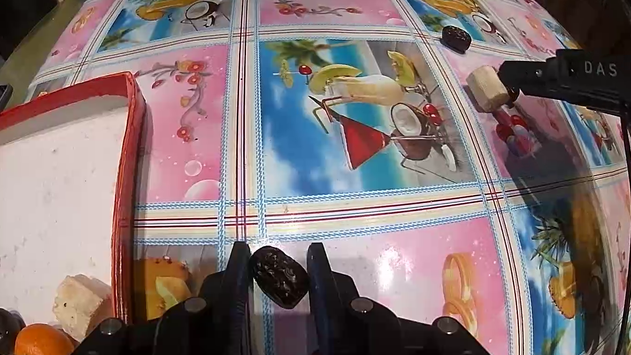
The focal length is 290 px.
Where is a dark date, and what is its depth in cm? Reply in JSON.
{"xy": [281, 278], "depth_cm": 11.0}
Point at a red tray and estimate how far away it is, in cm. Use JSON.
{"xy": [133, 141], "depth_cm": 13.5}
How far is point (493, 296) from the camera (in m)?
0.112
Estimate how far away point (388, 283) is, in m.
0.121
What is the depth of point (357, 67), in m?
0.181
